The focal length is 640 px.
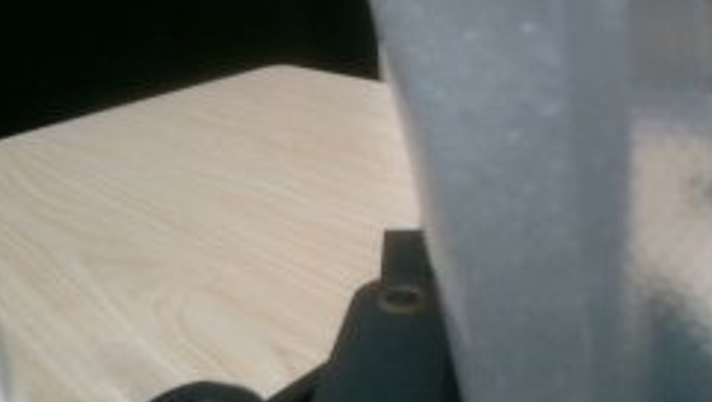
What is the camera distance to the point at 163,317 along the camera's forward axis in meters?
0.33

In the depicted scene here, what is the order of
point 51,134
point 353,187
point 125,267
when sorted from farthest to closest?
point 51,134 → point 353,187 → point 125,267

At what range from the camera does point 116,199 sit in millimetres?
461

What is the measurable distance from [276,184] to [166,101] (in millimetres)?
272

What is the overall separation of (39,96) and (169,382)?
0.87 metres

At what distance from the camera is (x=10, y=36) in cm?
96.1

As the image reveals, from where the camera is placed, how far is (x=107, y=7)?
41.73 inches

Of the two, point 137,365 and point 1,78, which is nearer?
point 137,365

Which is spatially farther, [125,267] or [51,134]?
[51,134]

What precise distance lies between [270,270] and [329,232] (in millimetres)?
47

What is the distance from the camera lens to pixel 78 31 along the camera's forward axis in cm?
103.4

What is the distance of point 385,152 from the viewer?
19.17 inches

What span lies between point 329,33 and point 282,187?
1.08m

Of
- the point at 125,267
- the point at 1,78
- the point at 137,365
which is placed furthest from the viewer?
the point at 1,78

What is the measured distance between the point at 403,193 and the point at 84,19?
32.23 inches

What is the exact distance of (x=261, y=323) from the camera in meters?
0.31

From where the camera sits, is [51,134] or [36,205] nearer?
[36,205]

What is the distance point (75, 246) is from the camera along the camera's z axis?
405mm

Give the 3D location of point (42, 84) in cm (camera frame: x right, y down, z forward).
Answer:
(-47.0, -17.9, 101.1)

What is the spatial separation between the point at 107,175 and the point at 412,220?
249mm

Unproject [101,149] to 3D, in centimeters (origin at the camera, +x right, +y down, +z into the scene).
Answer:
(-21.0, -4.4, 55.8)

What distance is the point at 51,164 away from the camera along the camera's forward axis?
541 mm

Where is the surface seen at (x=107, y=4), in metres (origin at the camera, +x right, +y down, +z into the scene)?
(-0.398, -0.319, 1.059)
